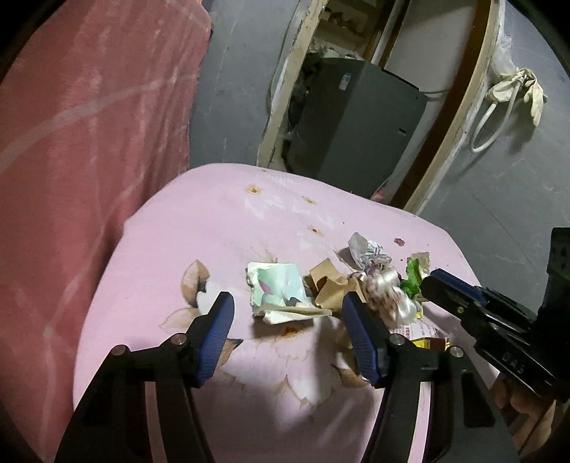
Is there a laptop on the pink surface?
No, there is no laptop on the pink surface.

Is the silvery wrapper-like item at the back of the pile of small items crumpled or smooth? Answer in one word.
Crumpled

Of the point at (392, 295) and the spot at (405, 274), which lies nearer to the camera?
point at (392, 295)

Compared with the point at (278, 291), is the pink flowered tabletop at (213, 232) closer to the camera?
no

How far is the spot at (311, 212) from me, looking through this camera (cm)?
23.2

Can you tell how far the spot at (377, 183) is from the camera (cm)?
119.7

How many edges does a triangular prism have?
Nine edges

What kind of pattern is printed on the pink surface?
Flowers and leaves

